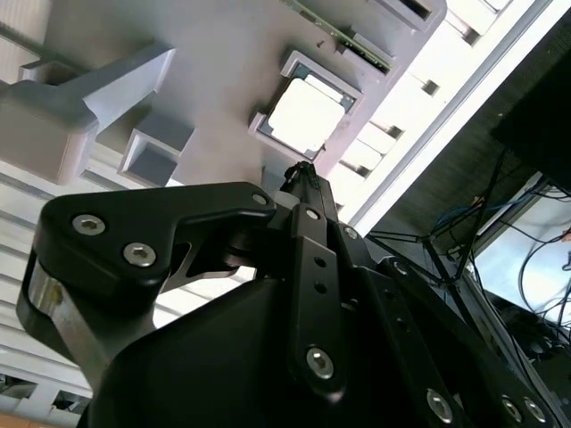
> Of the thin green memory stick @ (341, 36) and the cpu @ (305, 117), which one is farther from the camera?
The cpu, it's more distant.
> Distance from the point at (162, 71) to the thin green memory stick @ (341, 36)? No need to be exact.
Just about 5 inches.
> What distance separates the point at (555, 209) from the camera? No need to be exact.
It's about 45 inches away.
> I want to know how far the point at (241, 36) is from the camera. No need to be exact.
Roughly 9 inches.
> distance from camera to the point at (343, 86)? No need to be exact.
The depth is 9 inches.
